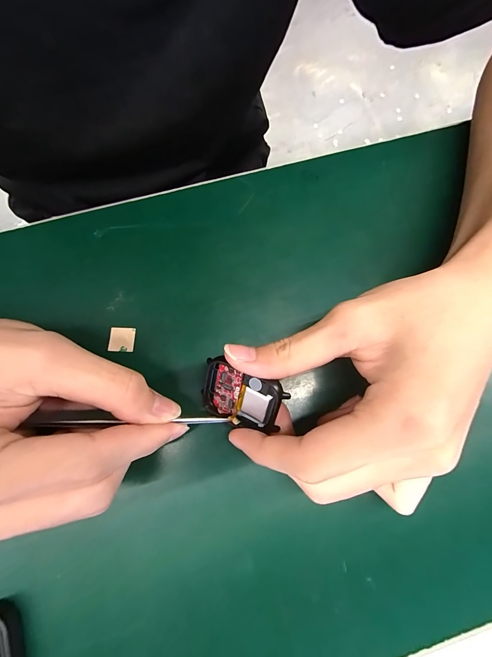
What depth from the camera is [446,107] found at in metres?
1.20

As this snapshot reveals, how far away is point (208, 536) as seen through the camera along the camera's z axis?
0.15 meters

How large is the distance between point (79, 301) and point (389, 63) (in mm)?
1715

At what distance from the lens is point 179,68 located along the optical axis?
23.6 centimetres

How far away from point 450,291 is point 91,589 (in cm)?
23.1

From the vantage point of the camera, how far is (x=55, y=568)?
0.492ft

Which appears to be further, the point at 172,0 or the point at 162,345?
the point at 172,0

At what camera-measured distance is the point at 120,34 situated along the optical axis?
0.707 feet

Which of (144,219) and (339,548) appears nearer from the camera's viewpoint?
(339,548)

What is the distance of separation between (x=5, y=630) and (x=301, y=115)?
1.48 metres

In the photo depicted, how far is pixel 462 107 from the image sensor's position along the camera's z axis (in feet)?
3.85

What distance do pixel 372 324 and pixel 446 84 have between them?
67.13 inches

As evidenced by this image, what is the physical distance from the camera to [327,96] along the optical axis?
119.4 cm

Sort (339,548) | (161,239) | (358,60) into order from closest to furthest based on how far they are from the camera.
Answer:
(339,548) → (161,239) → (358,60)

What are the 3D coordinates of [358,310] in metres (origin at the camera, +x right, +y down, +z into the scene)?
(0.053, -0.009, 0.136)

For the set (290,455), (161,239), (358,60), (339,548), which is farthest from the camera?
(358,60)

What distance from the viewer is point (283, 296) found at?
19.0 cm

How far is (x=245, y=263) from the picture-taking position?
19.4 cm

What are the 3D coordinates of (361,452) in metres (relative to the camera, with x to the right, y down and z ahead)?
(0.045, 0.048, 0.110)

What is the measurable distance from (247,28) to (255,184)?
4.57 inches

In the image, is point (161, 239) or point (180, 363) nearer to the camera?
point (180, 363)

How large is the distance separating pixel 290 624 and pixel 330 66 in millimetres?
1715

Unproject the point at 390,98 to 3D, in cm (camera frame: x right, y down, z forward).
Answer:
(60.8, -96.3, 119.8)
